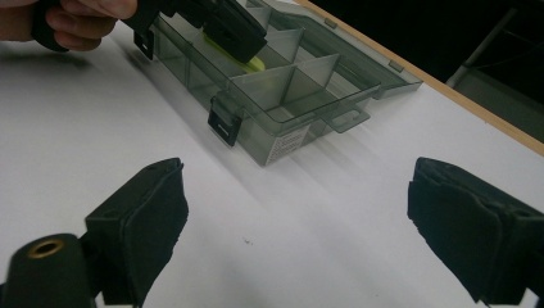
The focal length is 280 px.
Does the surface at (275, 21) lie beyond 100 mm of the camera?
=> Yes.
What is the depth value of the surface at (413, 205)?
=> 88 mm.
What distance is there between the surface at (77, 162) and the surface at (481, 185)?
=> 187 mm.
How far would I have to move to get from the surface at (285, 214) to the surface at (275, 21) in a straight line?
=> 218 mm.
does the surface at (327, 66) sit closer to the lens than the surface at (285, 214) does
=> No.
